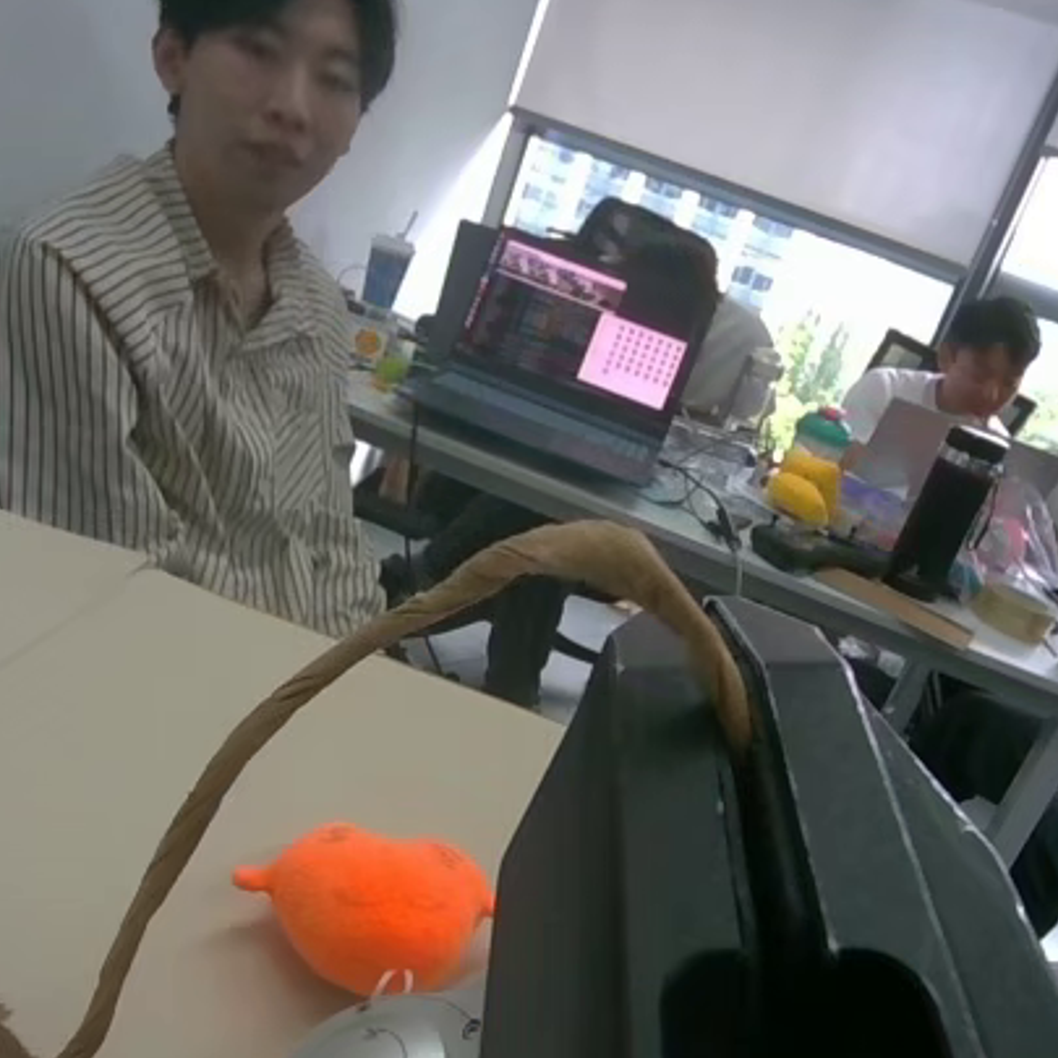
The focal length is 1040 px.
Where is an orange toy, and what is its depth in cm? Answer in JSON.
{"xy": [372, 905], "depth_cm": 33.4}
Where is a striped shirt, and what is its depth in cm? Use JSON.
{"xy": [147, 421], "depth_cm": 84.6}
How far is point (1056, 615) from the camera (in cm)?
120.2
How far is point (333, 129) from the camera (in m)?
0.870
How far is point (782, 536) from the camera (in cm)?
116.0
